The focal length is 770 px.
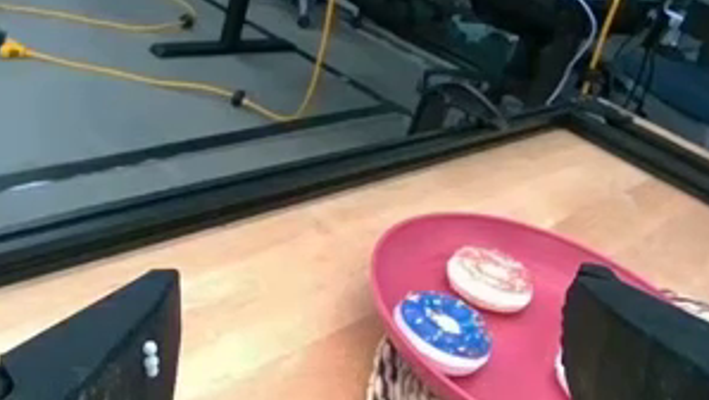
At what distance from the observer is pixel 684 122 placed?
7.436ft

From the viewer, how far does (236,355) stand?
0.36 m

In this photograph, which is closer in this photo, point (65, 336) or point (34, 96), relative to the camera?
point (65, 336)

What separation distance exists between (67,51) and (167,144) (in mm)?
702

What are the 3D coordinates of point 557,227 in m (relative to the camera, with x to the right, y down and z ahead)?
(0.153, 0.020, 0.596)

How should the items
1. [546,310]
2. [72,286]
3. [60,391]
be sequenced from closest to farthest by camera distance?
1. [60,391]
2. [72,286]
3. [546,310]

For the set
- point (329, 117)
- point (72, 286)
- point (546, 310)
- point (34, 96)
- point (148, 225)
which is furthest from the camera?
point (329, 117)

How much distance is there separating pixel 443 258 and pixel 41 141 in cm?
195.8

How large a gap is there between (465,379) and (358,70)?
3186 millimetres

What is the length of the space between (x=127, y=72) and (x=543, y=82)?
57.73 inches

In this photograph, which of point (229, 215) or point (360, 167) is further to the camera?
point (360, 167)

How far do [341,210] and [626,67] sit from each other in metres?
1.87

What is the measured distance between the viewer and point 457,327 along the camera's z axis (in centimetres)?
38.5

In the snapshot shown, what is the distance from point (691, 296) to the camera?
560 millimetres

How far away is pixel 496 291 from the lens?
0.44 meters

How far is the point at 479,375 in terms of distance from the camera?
0.39 metres

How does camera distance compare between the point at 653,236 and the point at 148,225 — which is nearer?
the point at 148,225

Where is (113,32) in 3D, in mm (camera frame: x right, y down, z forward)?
(-982, -680, 3039)

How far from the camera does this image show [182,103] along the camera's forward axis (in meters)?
2.66

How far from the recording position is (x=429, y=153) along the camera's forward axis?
0.62 m

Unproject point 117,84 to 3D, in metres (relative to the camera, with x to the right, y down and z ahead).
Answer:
(-0.832, -0.404, 2.636)

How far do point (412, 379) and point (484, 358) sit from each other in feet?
0.12

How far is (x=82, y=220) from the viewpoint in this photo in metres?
0.38
